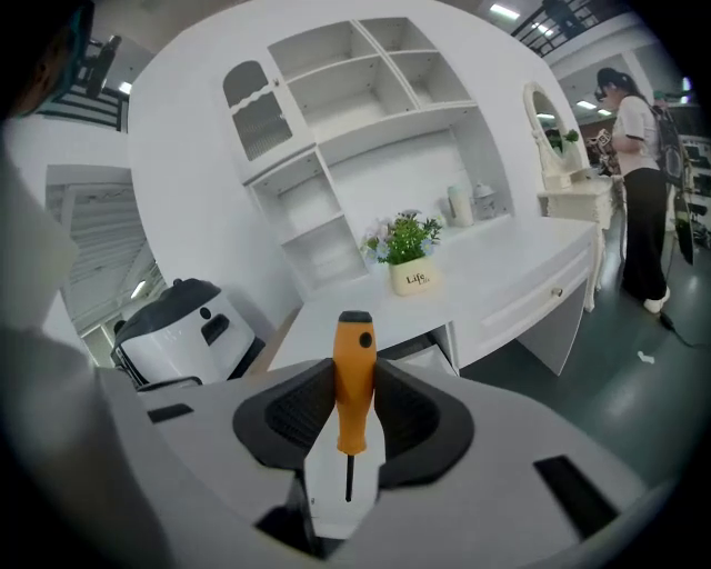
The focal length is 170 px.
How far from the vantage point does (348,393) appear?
0.101 metres

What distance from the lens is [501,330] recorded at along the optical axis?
0.292 m

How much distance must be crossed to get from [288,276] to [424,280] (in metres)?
0.728

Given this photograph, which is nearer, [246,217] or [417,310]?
[417,310]

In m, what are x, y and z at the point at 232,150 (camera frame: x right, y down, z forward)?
(-0.454, -0.479, 0.438)

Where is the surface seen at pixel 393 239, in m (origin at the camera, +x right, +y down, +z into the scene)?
(0.078, -0.088, 0.344)

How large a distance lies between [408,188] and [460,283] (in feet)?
2.003

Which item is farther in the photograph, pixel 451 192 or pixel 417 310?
pixel 451 192

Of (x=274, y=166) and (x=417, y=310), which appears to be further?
(x=274, y=166)

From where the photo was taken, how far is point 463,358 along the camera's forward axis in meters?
0.311

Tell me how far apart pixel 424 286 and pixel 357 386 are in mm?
305

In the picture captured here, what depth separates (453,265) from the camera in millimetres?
421

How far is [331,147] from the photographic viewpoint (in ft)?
1.726

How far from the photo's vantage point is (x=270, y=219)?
21.99 inches

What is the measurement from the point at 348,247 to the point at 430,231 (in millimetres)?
522

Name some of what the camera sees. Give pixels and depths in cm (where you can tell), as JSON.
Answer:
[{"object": "drawer", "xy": [428, 353], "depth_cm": 35.9}, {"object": "orange-handled screwdriver", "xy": [353, 373], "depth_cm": 10.1}, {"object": "person", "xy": [633, 188]}]

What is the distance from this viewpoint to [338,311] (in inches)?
18.13

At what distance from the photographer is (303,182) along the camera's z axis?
0.710m
